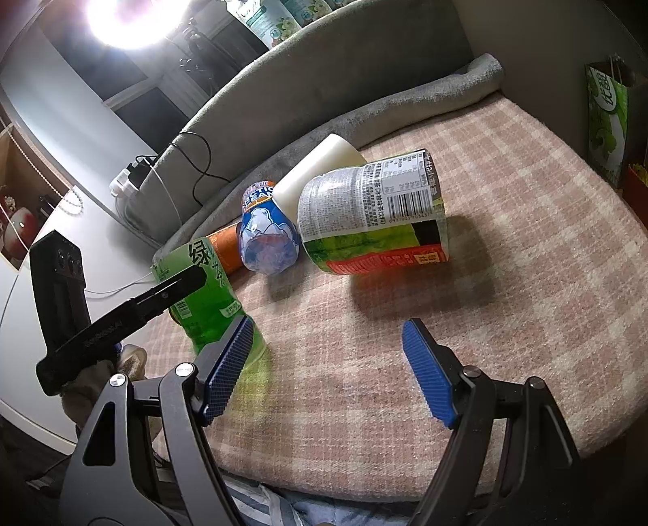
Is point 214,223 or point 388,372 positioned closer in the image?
point 388,372

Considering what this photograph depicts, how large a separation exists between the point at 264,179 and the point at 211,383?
0.371 meters

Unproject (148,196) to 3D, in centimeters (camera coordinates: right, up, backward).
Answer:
(-41.2, 13.9, -46.4)

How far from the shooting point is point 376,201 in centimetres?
14.4

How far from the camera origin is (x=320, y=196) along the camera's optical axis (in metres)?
0.165

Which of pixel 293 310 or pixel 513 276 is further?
pixel 293 310

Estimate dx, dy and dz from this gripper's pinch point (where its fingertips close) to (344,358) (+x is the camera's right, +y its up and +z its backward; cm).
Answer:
(1.4, -4.1, -4.9)

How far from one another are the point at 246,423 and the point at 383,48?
0.478 metres

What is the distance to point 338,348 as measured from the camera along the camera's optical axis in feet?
0.612

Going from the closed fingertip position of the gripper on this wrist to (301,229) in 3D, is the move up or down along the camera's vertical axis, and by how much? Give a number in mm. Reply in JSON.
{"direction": "up", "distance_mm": 55}

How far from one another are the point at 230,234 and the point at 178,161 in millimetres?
246

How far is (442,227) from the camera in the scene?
13.8 cm

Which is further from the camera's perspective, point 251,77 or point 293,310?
point 251,77

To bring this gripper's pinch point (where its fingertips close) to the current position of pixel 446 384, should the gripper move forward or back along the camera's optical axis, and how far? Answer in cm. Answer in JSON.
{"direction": "back", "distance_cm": 6.2}

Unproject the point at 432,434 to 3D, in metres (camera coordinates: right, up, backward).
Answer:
(0.064, -0.107, -0.111)

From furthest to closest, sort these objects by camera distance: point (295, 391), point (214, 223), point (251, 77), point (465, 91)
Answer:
1. point (214, 223)
2. point (251, 77)
3. point (465, 91)
4. point (295, 391)

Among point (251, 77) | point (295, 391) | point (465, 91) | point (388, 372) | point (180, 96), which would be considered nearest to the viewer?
point (388, 372)

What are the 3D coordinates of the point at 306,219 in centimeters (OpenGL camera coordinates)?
(-1.3, 2.5, -17.0)

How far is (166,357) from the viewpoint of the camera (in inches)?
13.38

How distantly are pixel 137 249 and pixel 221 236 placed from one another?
0.488m

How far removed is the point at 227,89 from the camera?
308 mm

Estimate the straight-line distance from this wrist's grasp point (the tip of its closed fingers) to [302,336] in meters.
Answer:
0.092

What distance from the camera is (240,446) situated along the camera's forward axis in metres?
0.174

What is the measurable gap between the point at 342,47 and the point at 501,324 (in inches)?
14.50

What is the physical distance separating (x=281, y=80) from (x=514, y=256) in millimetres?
363

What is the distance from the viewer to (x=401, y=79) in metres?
0.288

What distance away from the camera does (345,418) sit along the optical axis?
0.148 metres
